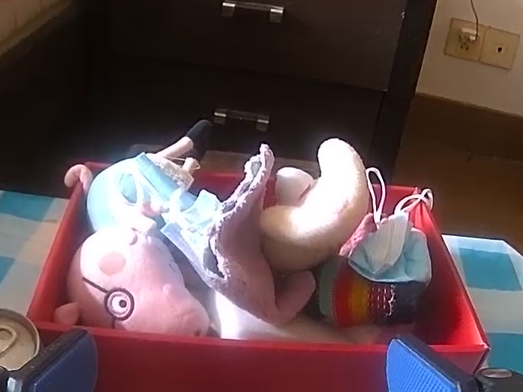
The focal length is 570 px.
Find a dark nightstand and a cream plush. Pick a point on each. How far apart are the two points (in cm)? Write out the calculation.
Dark nightstand: at (270, 3), depth: about 81.3 cm
Cream plush: at (316, 212), depth: about 33.2 cm
Gap in the image plane: about 31.3 cm
Depth gap = 81.3 - 33.2 = 48.1 cm
Distance = sqrt(gap in the image plane^2 + depth gap^2) = sqrt(31.3^2 + 48.1^2) = 57.4 cm
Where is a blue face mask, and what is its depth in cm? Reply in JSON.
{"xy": [388, 250], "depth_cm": 37.6}
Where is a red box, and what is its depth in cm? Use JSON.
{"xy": [247, 372], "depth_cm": 33.0}
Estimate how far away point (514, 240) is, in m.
1.026
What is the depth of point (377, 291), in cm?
36.1
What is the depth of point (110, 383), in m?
0.337
